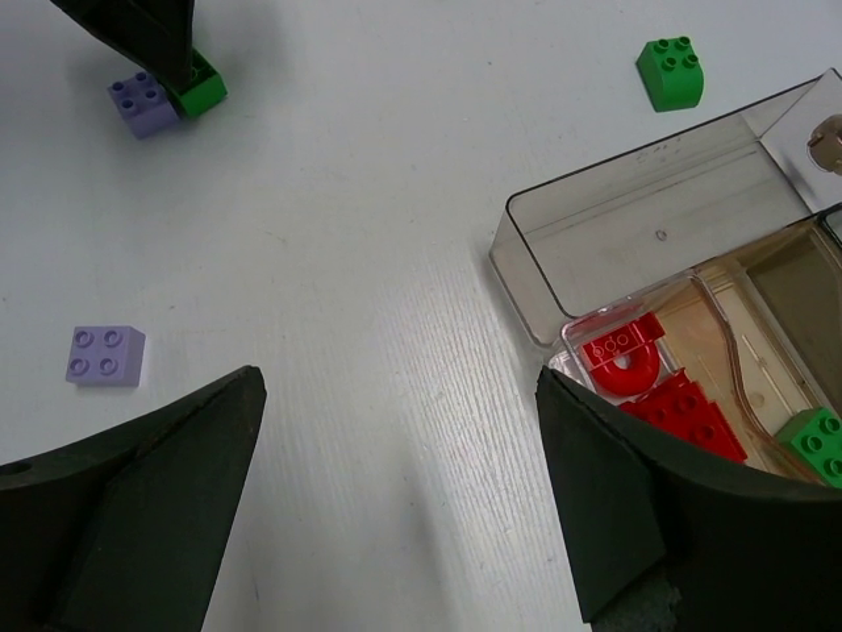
If this photo were flipped top-to-bottom, would the lilac lego at 107,354 appear to the right or left of the small green brick at 667,62? left
Suppose the small green brick at 667,62 is pushed on its left side, camera view. Does it slide toward the lilac lego at 107,354? no
If y grows downward from the top of the photo, does the lilac lego at 107,354 have a smaller y than the small green brick at 667,62? no
Starting a slow upward pan at the bottom of the picture, which would a viewer see before the other: the lilac lego at 107,354 or the small green brick at 667,62? the lilac lego
